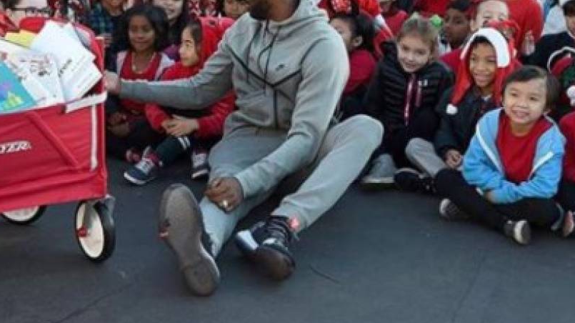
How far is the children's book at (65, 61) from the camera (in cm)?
377.5
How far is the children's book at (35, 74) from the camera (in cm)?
368.6
